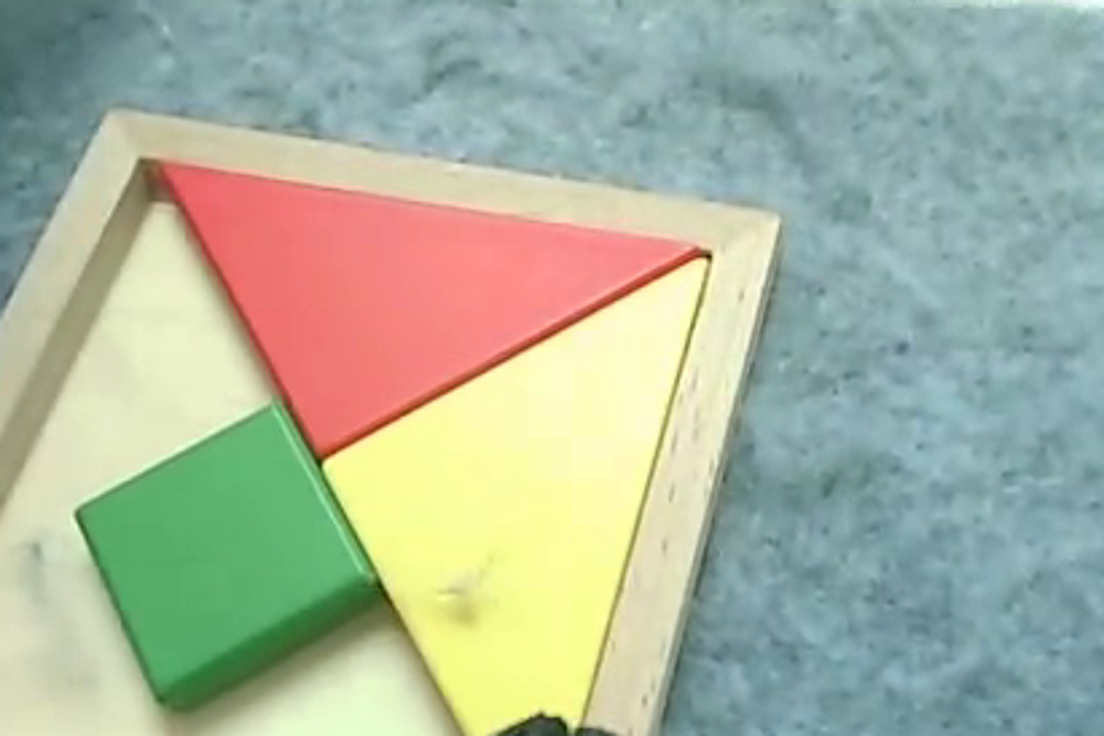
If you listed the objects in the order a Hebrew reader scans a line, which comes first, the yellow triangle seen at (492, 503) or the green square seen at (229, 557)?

the yellow triangle

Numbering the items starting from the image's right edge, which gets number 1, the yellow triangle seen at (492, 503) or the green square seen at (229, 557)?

the yellow triangle

